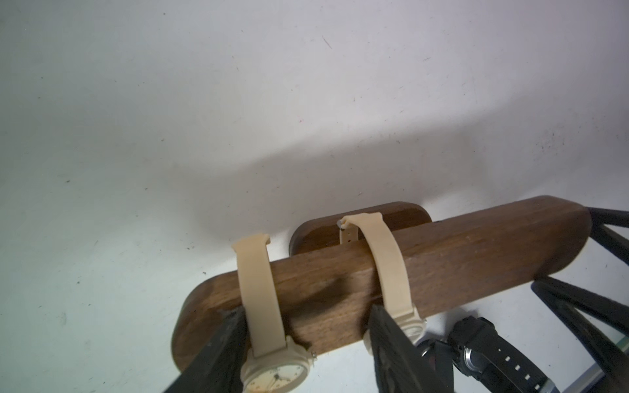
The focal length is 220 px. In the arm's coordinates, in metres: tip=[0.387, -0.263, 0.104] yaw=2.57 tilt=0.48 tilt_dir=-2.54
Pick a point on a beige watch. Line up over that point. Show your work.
Beige watch: pixel (262, 306)
Spot straight below the gripper: (310, 315)
Gap right in the picture ≈ -0.020 m
Gap up in the picture ≈ 0.009 m
Picture right, in the arm's axes = (cos(yaw), sin(yaw)) = (cos(2.57), sin(2.57)) = (-0.841, 0.541)
Picture up, in the arm's axes = (-sin(yaw), cos(yaw)) = (-0.541, -0.841)
Move = gap right × picture right + gap up × picture up = -0.020 × (-0.841, 0.541) + 0.009 × (-0.541, -0.841) = (0.012, -0.018) m
Target = tip + move = (0.387, -0.263) + (0.012, -0.018) = (0.399, -0.281) m
Distance to move = √(0.012² + (-0.018)²) = 0.022 m
Already lined up (within 0.02 m)? 0.022 ≥ 0.02, so no
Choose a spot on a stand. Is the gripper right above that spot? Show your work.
Stand: pixel (442, 265)
Spot straight below the gripper: (310, 315)
Gap right in the picture ≈ 0.070 m
Gap up in the picture ≈ 0.015 m
Picture right, in the arm's axes = (cos(yaw), sin(yaw)) = (cos(2.57), sin(2.57)) = (-0.841, 0.541)
Picture up, in the arm's axes = (-sin(yaw), cos(yaw)) = (-0.541, -0.841)
Move = gap right × picture right + gap up × picture up = 0.070 × (-0.841, 0.541) + 0.015 × (-0.541, -0.841) = (-0.067, 0.025) m
Target = tip + move = (0.387, -0.263) + (-0.067, 0.025) = (0.320, -0.238) m
Distance to move = √((-0.067)² + 0.025²) = 0.072 m
Lined up (within 0.02 m)? 0.072 ≥ 0.02, so no
